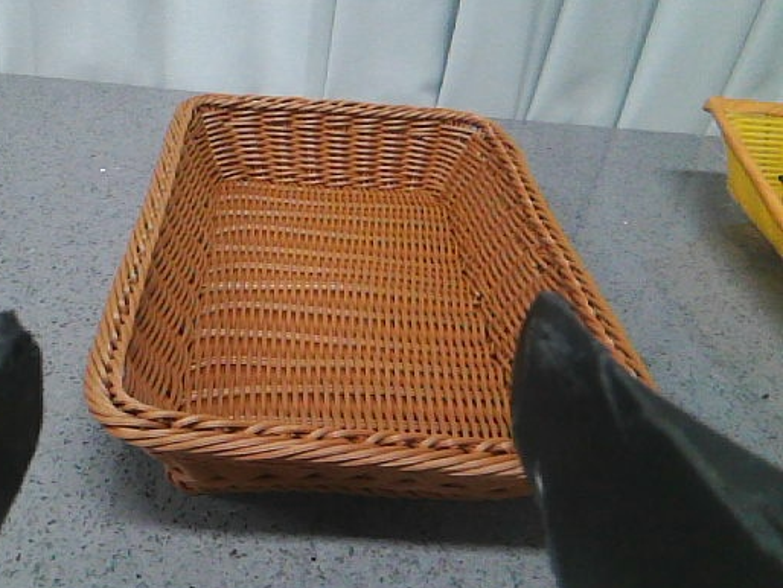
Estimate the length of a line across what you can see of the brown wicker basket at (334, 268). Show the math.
Real size ≈ 24.1 cm
Edge pixels: (112, 291), (605, 303)
Apparent size = √((605 - 112)² + (303 - 291)²) = 493 px
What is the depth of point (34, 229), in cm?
49.9
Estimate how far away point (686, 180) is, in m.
0.671
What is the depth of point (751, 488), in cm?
6.8
